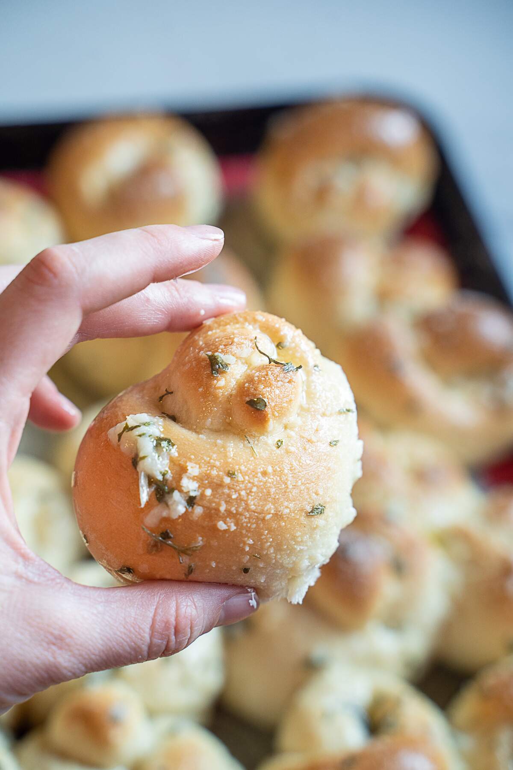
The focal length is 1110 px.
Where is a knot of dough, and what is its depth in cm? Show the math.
Location: (344, 169)
Edges: (256, 188), (434, 151)
Span in pixels = √((434 − 256)² + (188 − 151)²) = 182 px
Actual span ≈ 8.4 cm
Distance = focal length × actual span / span in pixels = 1110 × 8.4 / 182 = 51.2 cm
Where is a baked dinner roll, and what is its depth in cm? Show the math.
Location: (223, 463)
Edges: (96, 558), (343, 373)
Span in pixels = √((343 − 96)² + (558 − 373)²) = 309 px
Actual span ≈ 6.4 cm
Distance = focal length × actual span / span in pixels = 1110 × 6.4 / 309 = 23.0 cm
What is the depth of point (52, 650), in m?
0.218
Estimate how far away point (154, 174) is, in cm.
48.1
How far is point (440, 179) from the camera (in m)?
0.539
